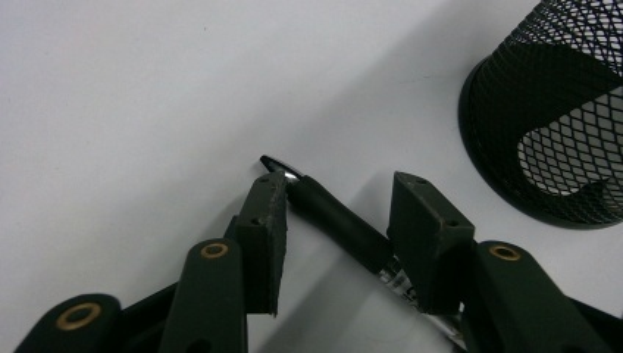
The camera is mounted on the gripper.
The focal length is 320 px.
Q1. Find how much deeper the spot at pixel (443, 88) is than the spot at pixel (207, 259) in this image. Answer in centimeters.
A1. 7.6 cm.

Q2. The spot at pixel (537, 66) is how far from the camera? Answer in centimeters.
A2. About 10.2 cm.

Q3. how far the black pen at (335, 216) from the spot at pixel (443, 88)
Answer in centimeters.
A3. Roughly 7.7 cm.

Q4. I want to know how far the spot at pixel (537, 66) is from the spot at pixel (515, 111). Answer in centimeters.
A4. I get 1.5 cm.

